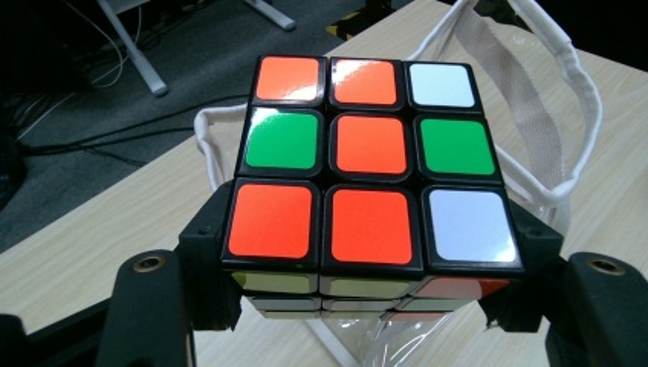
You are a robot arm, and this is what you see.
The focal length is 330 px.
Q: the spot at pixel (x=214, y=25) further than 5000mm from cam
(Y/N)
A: N
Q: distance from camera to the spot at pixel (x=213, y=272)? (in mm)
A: 71mm.
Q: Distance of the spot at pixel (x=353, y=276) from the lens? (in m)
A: I'd say 0.065m.
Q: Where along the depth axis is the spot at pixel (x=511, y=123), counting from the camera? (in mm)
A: Maybe 397mm.
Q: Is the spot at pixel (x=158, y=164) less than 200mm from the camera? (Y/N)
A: N
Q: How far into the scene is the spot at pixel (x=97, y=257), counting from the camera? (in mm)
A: The spot at pixel (x=97, y=257) sits about 354mm away.
